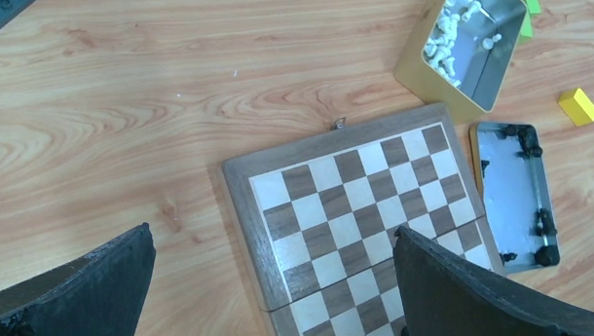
Operator: what is distance of the spot at pixel x=18, y=38 to the camera
(Unit: centimetres) Number only.
Robot: 35.5
Operator: What depth does the camera see the spot at pixel x=516, y=310 at in centimetres? Number only.
Robot: 8.0
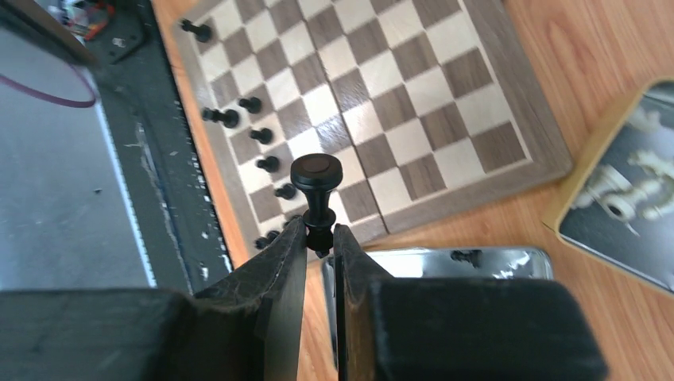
Operator: what is distance of the spot at pixel x=280, y=133 to the camera
(Unit: centimetres) Number only.
Robot: 32.1
Operator: What depth does the camera see the spot at pixel x=250, y=221 at in centimetres? Number only.
Robot: 34.0
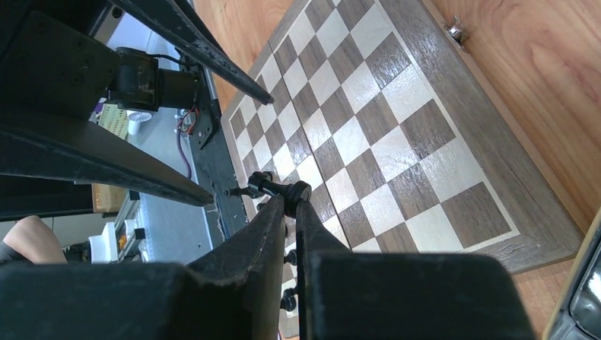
Operator: what is distance of the spot at pixel x=198, y=35 to the camera
(Unit: centimetres) Number only.
Robot: 12.6
Operator: What depth does the camera see the spot at pixel x=437, y=181 at in centimetres? Number only.
Robot: 20.8
